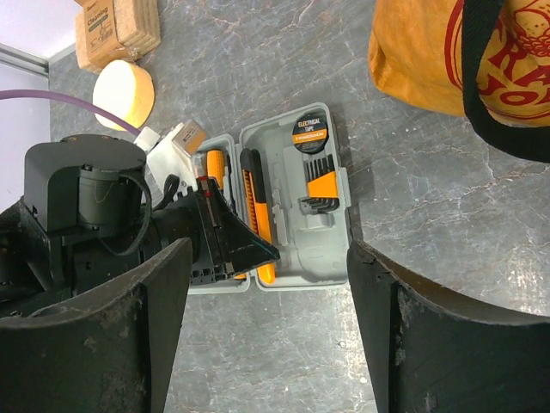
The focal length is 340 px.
What's the distance from my viewpoint to the point at (x=13, y=232), in millimeters? 235 millimeters.
Please tell me the depth of the point at (x=276, y=287) as seen from the camera. Use millimeters. 403 millimeters.
Tell me how far into the scene the point at (x=223, y=149) sits, measured from the camera. Use millimeters. 451 millimeters.
Need depth of the point at (x=461, y=221) from the camera. Use millimeters. 317 millimeters.
